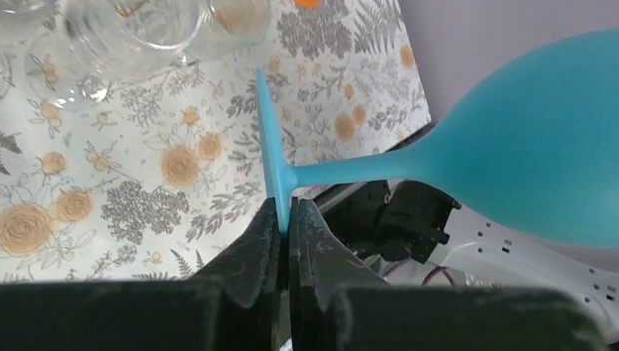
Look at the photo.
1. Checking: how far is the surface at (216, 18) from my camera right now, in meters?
0.345 meters or so.
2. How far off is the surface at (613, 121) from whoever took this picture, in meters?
0.123 meters.
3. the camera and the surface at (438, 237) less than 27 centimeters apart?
no
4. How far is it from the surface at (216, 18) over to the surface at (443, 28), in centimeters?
My estimate is 50.4 centimeters.
